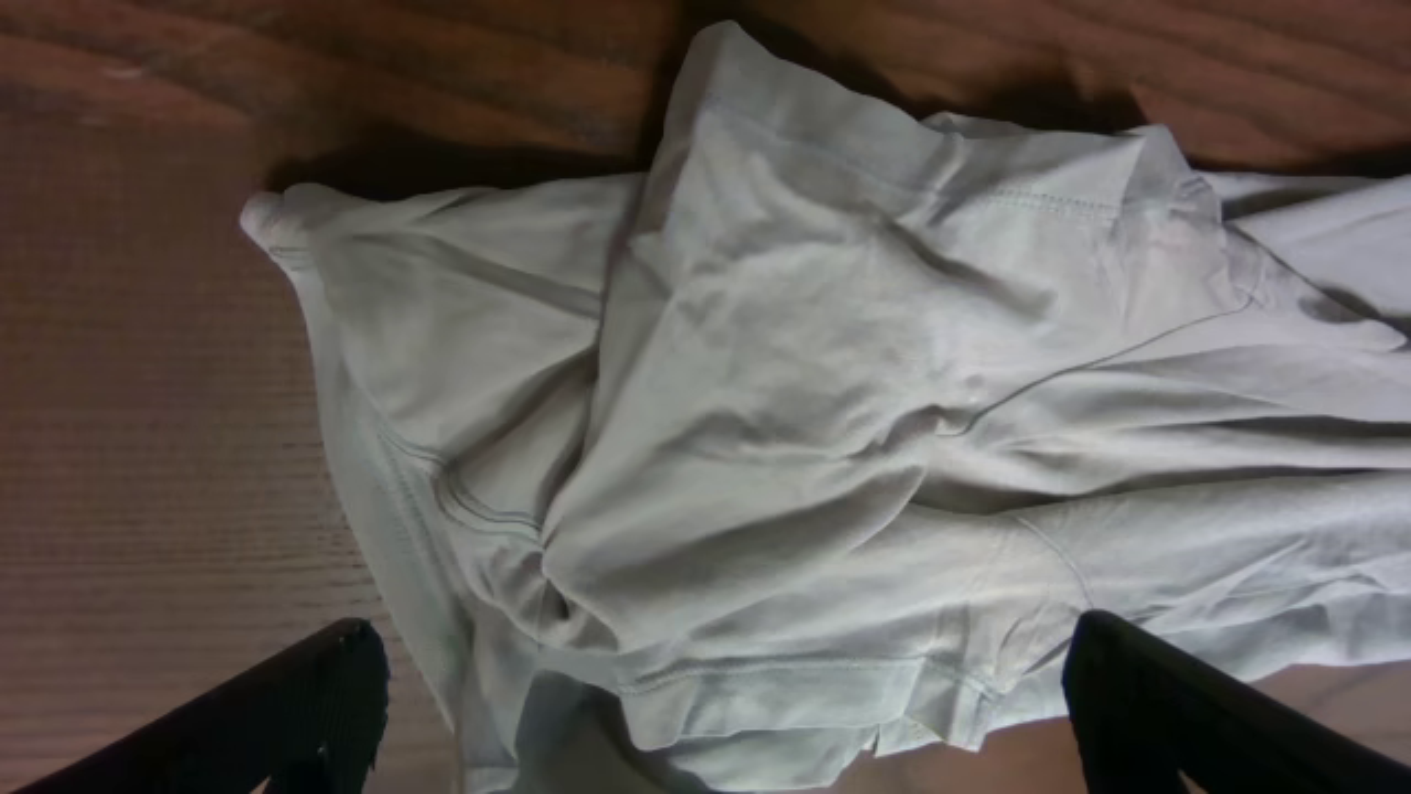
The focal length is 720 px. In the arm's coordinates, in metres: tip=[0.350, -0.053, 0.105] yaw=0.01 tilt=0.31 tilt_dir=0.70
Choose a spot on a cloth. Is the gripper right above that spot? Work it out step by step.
Cloth: pixel (810, 406)
Where the gripper would land: (622, 436)
Error right in the picture ≈ 0.051 m
Error up in the picture ≈ 0.005 m
Picture right, in the arm's axes = (cos(yaw), sin(yaw)) = (cos(0.01), sin(0.01)) = (1.000, 0.010)
Picture up, in the arm's axes = (-sin(yaw), cos(yaw)) = (-0.010, 1.000)
Move = error right × picture right + error up × picture up = 0.051 × (1.000, 0.010) + 0.005 × (-0.010, 1.000) = (0.051, 0.006) m
Goal = tip + move = (0.350, -0.053) + (0.051, 0.006) = (0.401, -0.047) m
Length of the move = √(0.051² + 0.006²) = 0.051 m
Lined up (within 0.02 m)? 0.051 ≥ 0.02, so no
